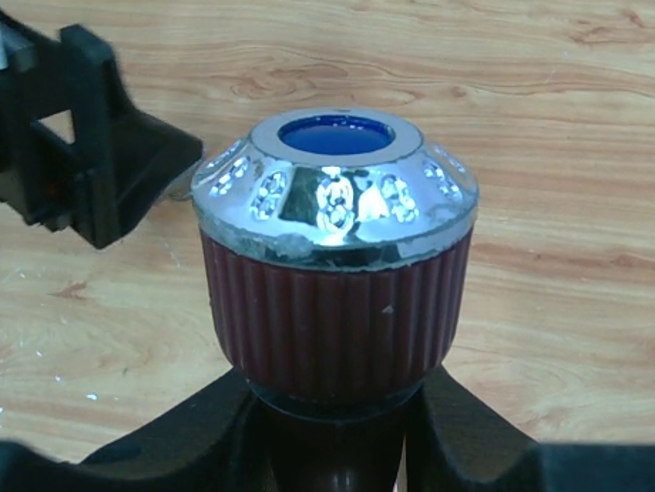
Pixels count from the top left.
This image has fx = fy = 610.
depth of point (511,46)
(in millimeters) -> 433 millimeters.
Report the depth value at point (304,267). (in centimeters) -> 7 centimeters.
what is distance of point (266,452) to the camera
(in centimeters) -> 10 centimeters.
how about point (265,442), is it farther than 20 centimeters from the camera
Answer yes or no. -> No.
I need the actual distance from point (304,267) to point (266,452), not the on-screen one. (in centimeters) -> 4 centimeters.
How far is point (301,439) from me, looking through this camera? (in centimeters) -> 10 centimeters.
